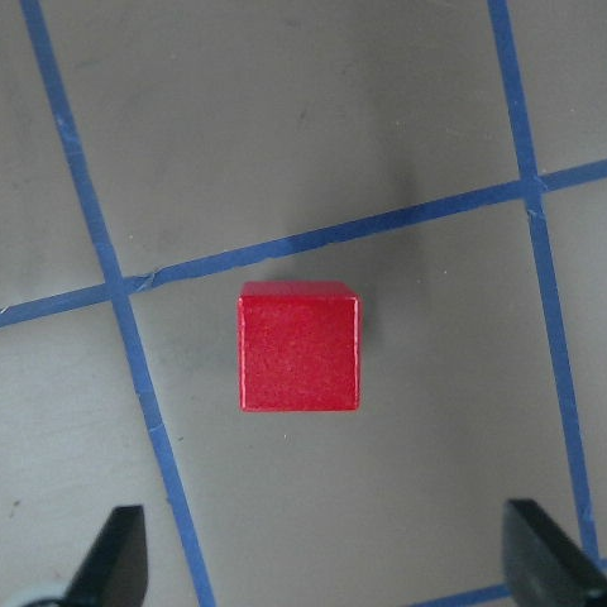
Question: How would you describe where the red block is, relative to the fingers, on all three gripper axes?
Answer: left 0.4 cm; up 4.1 cm; forward 8.4 cm

